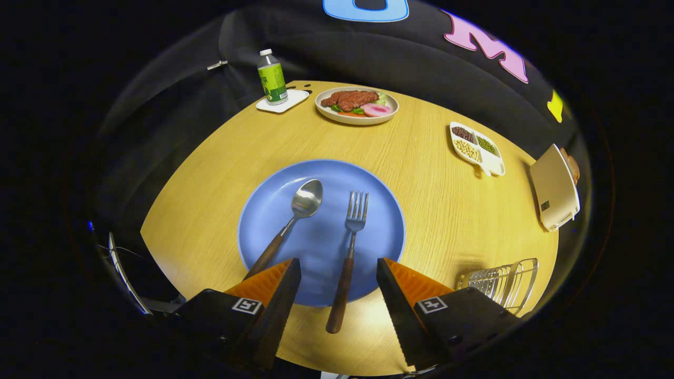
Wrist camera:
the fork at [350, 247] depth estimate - 19.3 centimetres
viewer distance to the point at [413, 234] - 20.9 centimetres
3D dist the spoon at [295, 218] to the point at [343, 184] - 8.6 centimetres
